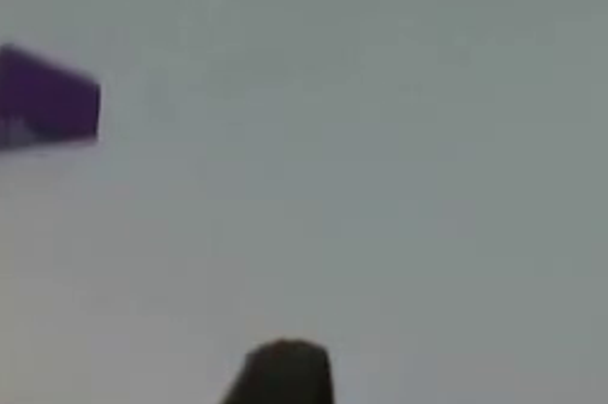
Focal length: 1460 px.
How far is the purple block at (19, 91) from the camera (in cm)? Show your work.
True span ≈ 4.0 cm
Edges: (14, 45), (25, 148)
Apparent span = √((25 − 14)² + (148 − 45)²) = 104 px
Depth = focal length × true span / apparent span = 1460 × 4.0 / 104 = 56.2 cm
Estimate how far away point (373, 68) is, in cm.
56.9
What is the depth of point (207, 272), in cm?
51.3
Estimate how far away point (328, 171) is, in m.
0.537
